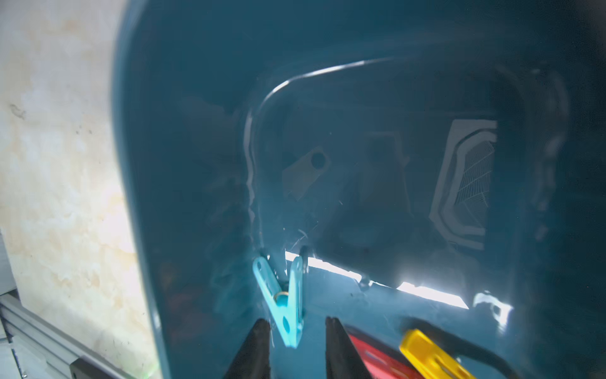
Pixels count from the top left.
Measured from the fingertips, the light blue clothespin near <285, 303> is 3.5 cm away.
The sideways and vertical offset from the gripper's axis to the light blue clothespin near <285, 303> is 0.9 cm to the left and 2.3 cm down.
